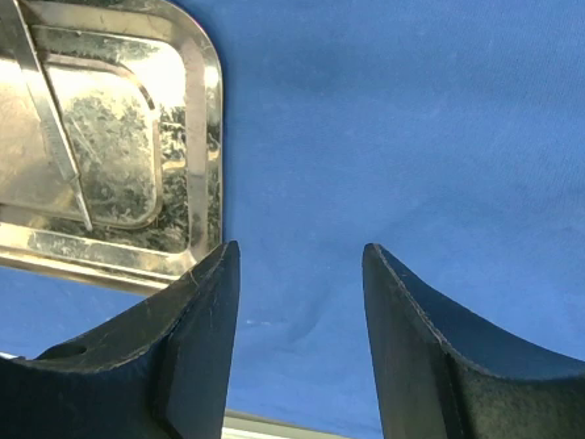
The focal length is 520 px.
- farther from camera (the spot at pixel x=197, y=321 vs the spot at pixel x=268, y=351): the spot at pixel x=268, y=351
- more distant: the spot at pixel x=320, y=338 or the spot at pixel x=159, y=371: the spot at pixel x=320, y=338
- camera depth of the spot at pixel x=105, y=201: 27.8 cm
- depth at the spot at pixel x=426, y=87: 21.0 cm
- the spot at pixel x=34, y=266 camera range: 31.2 cm
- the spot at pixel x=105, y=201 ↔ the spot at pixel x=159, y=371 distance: 22.5 cm
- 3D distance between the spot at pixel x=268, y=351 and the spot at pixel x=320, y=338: 3.4 cm
